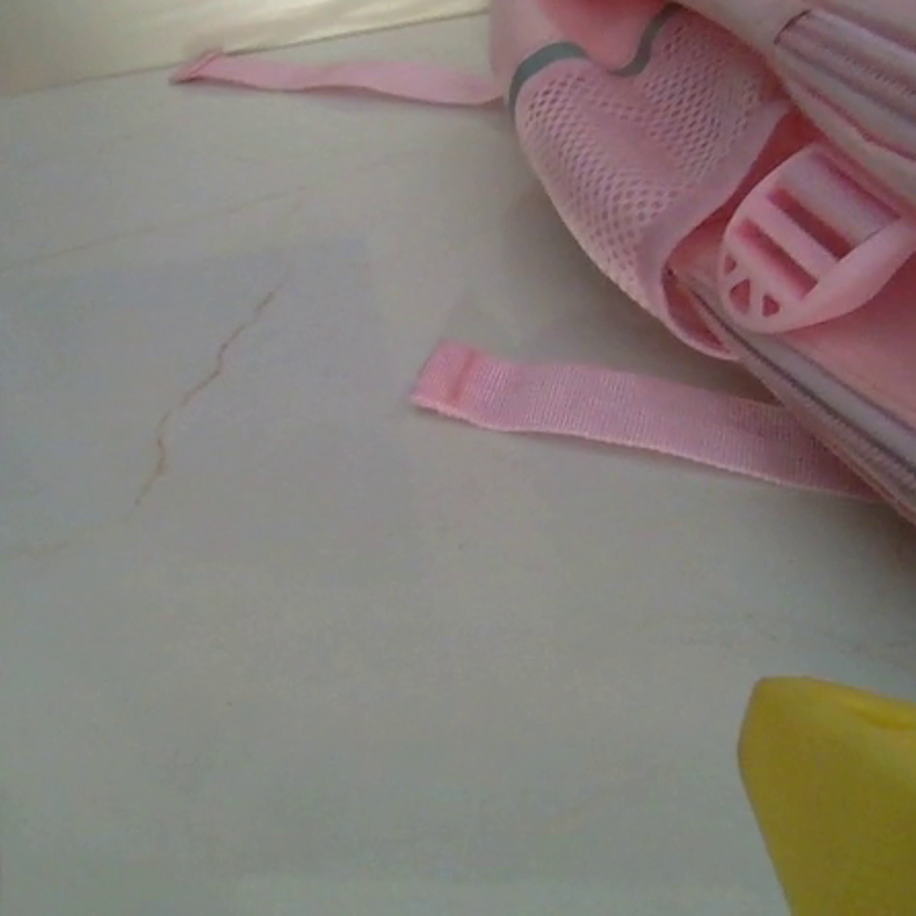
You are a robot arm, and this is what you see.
Operator: What is the two-direction offset between the gripper axis and the pink plastic buckle at (810, 259)? (Unit: millimeters) Tell me briefly.
Robot: Jog 89 mm to the right and 33 mm up.
Operator: The distance from the gripper fingertips to the loose pink strap at (604, 415) is what? (Unit: millimeters) Tell me briefly.
Robot: Around 136 mm, I'd say.
